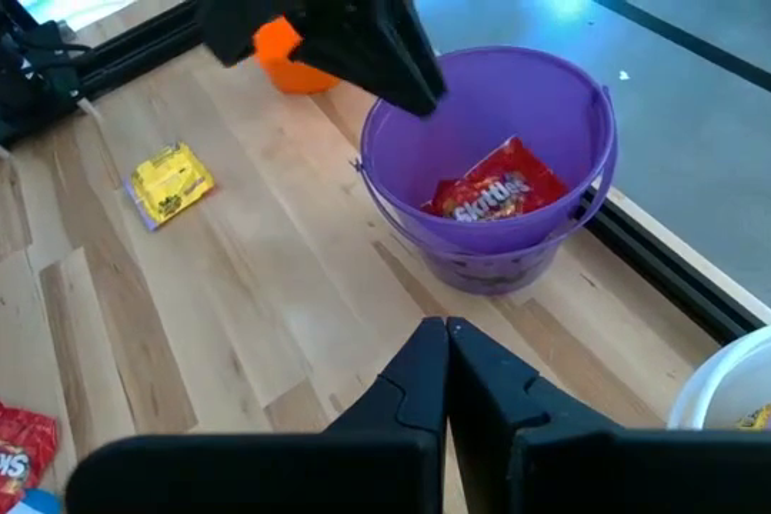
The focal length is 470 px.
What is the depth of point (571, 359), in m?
0.31
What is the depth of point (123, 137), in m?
0.51
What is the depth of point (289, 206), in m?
0.42
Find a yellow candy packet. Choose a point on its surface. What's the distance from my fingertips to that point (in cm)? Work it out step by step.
Where the fingertips would meet: at (451, 336), depth ≈ 10.9 cm
Yellow candy packet: at (170, 180), depth ≈ 45.2 cm
Forward = object depth - fingertip depth = 45.2 - 10.9 = 34.3 cm
Right of the fingertips ≈ -24.1 cm
Down from the fingertips ≈ -9.4 cm
Total distance = √(forward² + right² + down²) = √(34.3² + (-24.1)² + (-9.4)²) = 43.0 cm
